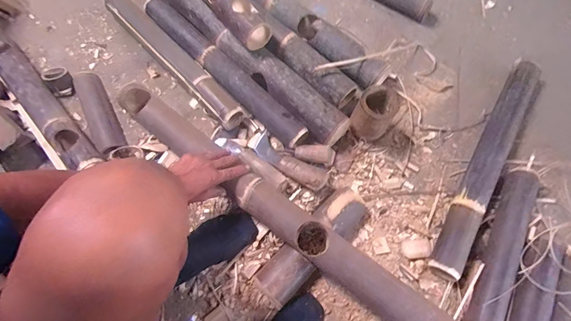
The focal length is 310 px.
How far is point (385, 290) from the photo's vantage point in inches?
21.56

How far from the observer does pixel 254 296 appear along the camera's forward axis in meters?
0.648

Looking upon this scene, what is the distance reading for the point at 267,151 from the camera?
73.6 cm

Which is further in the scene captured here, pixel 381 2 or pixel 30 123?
pixel 381 2

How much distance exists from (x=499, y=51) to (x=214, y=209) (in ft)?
2.921

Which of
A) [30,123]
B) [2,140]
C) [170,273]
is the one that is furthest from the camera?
[30,123]

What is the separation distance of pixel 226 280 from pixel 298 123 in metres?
0.383

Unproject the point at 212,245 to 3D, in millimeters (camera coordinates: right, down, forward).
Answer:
(-149, 174, 636)

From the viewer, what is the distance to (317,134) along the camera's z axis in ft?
2.374

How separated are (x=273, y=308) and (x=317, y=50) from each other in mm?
612

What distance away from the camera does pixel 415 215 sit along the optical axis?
0.706 metres

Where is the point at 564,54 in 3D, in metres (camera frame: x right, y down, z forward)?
(0.808, -0.307, 0.902)

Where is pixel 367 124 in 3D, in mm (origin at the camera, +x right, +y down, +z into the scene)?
(185, -82, 704)

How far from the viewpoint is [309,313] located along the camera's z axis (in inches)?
24.14

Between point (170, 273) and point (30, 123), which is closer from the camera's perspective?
point (170, 273)

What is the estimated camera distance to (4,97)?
2.552ft

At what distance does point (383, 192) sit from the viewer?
0.724 m

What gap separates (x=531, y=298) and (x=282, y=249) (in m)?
0.498

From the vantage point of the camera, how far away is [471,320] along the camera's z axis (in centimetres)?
58.8

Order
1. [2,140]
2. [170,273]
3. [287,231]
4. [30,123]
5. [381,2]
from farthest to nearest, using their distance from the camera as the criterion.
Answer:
[381,2], [30,123], [2,140], [287,231], [170,273]

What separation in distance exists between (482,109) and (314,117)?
44.5 centimetres

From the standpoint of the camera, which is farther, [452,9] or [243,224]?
[452,9]

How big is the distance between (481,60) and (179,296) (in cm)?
97.4
